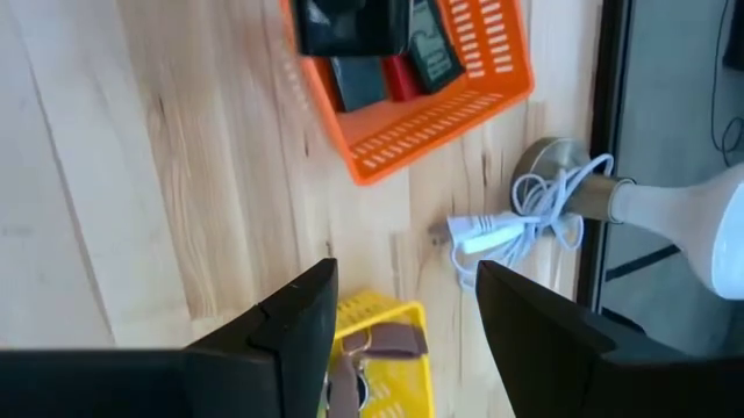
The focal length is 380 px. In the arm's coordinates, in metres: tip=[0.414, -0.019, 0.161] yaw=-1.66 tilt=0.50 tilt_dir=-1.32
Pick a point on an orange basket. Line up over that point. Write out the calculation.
Orange basket: at (386, 134)
Going straight down, the gripper lands at: (273, 192)
Gap right in the image ≈ 0.080 m
Gap up in the image ≈ 0.039 m
Image right, in the arm's axes = (cos(yaw), sin(yaw)) = (cos(-1.66), sin(-1.66)) = (-0.089, -0.996)
Image up, in the arm's axes = (-sin(yaw), cos(yaw)) = (0.996, -0.089)
Move = gap right × image right + gap up × image up = 0.080 × (-0.089, -0.996) + 0.039 × (0.996, -0.089) = (0.032, -0.083) m
Target = tip + move = (0.414, -0.019) + (0.032, -0.083) = (0.446, -0.102) m
Length of the move = √(0.032² + (-0.083)²) = 0.089 m
Lined up to begin with (within 0.02 m)? 0.089 ≥ 0.02, so no
